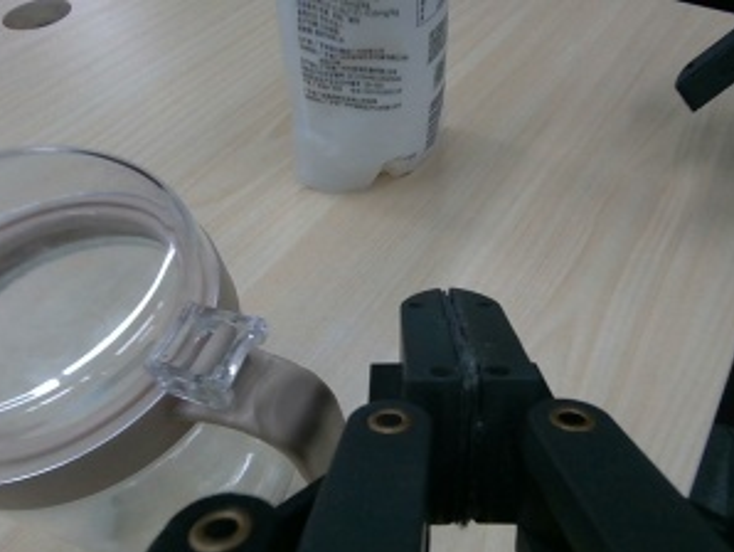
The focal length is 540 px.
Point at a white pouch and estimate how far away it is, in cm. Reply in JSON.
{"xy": [365, 45], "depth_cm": 20.8}
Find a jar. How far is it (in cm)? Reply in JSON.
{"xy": [119, 415], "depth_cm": 11.2}
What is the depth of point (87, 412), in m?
0.112
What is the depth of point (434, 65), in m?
0.231
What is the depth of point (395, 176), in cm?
28.6
